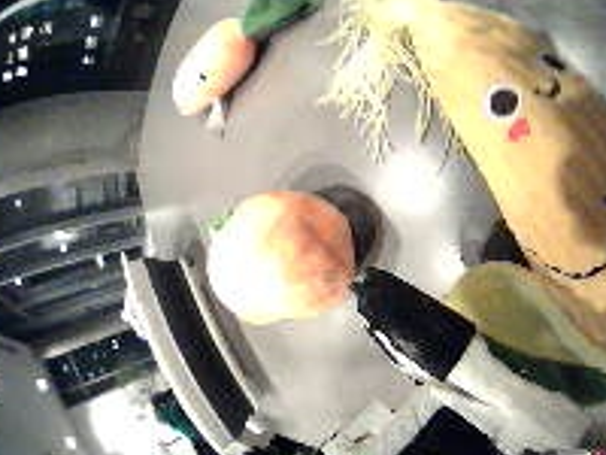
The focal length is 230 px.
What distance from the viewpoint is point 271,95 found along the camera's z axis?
0.192 meters

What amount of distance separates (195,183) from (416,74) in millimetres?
340

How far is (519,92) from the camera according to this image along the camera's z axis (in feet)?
0.127

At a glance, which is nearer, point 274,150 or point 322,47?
point 322,47

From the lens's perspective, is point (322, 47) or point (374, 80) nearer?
point (374, 80)

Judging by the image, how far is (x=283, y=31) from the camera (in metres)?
0.170

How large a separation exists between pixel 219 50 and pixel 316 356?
0.300 m

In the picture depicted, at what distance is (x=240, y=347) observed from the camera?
1.161 ft

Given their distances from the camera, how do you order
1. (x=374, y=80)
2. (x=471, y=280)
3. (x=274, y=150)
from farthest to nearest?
(x=274, y=150) > (x=374, y=80) > (x=471, y=280)

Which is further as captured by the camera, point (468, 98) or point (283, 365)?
point (283, 365)

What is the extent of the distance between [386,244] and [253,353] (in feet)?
0.957

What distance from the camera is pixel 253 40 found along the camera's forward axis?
170mm

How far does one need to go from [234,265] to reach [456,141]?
0.132 m

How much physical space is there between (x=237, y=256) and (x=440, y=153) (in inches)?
4.72

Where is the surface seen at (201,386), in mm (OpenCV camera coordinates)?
(-157, 230, 281)

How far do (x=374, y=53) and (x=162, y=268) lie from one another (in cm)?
40.5

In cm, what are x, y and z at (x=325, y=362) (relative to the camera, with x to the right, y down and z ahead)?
(1.9, 13.3, 20.3)

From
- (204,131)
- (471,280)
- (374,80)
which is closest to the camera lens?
(471,280)

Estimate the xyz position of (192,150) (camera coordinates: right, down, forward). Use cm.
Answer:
(-17.8, -12.2, 34.2)

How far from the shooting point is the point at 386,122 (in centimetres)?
12.3

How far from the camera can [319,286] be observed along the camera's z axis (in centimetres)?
10.7

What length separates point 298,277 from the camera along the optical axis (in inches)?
4.06

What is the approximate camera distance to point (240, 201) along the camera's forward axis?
0.255 m
